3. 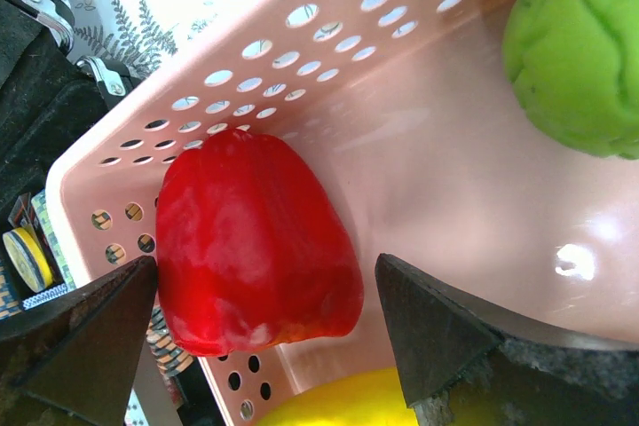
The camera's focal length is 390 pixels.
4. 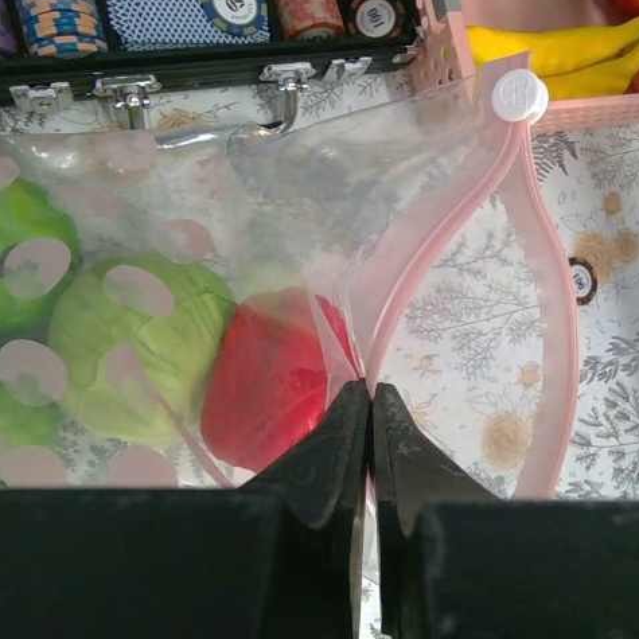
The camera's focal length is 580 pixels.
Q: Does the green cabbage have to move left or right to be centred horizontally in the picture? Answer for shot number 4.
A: right
